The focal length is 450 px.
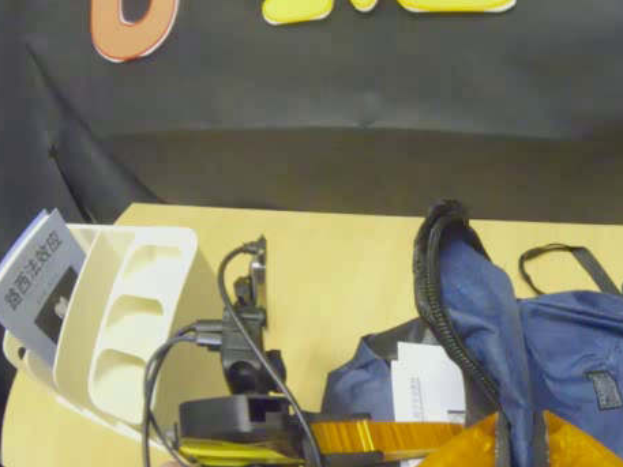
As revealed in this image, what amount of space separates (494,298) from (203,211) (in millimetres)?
863

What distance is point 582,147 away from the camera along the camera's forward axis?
0.507 meters

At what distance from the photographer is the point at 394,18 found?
523 millimetres

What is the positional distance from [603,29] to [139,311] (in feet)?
2.125

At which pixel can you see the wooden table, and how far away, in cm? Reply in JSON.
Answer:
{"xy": [337, 272], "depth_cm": 68.0}

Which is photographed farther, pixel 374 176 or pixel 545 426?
pixel 374 176

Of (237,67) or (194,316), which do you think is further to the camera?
(237,67)

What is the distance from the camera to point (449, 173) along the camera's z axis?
0.638 m

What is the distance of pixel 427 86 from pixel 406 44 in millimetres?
73

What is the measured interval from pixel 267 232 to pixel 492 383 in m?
0.710

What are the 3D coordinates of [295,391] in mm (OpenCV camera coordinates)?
(-33, 209, 518)

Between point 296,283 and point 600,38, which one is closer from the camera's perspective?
point 600,38

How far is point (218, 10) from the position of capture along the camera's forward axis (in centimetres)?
64.3

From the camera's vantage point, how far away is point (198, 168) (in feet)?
2.855

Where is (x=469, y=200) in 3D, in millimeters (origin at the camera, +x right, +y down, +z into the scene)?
(243, -60, 662)

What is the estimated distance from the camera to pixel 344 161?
27.92 inches

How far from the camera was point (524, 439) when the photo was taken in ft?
0.347

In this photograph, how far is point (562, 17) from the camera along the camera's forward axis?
0.412 meters

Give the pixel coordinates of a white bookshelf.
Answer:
(127,320)
